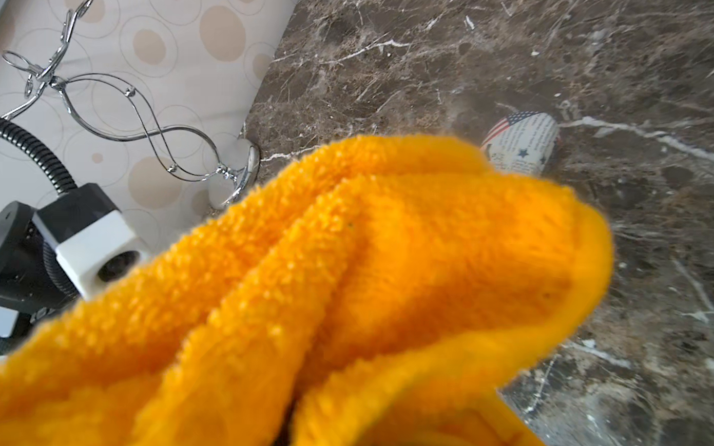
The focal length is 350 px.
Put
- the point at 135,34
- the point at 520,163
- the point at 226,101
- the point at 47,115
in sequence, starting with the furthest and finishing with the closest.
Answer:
1. the point at 226,101
2. the point at 135,34
3. the point at 47,115
4. the point at 520,163

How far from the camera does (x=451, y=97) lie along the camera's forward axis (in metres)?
0.410

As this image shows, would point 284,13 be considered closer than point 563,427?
No

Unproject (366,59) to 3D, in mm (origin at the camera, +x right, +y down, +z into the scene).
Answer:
(13, -239, 531)

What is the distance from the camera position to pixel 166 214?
2.354 feet

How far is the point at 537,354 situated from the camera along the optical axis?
0.069m

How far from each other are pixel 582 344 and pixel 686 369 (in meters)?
0.053

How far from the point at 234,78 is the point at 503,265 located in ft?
2.704

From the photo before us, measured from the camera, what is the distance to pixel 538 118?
12.05 inches

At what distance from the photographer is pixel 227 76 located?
29.43 inches

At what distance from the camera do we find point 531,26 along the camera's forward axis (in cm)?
37.4

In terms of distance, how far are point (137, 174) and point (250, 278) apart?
74.6cm

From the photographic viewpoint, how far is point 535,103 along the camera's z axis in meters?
0.346

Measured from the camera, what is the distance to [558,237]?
6.7 centimetres

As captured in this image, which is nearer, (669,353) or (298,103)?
(669,353)

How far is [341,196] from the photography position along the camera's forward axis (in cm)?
6.3

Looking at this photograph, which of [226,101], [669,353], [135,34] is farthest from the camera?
[226,101]

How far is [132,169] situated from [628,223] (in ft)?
2.496

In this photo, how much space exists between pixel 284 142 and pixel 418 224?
0.577m

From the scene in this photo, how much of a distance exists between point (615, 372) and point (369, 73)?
0.435 meters

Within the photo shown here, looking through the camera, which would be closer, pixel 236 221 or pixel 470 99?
pixel 236 221

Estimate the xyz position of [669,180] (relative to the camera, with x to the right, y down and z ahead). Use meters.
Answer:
(0.225, -0.030, 0.268)

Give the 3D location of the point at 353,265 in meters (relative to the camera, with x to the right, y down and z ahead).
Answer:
(-0.001, 0.007, 0.063)
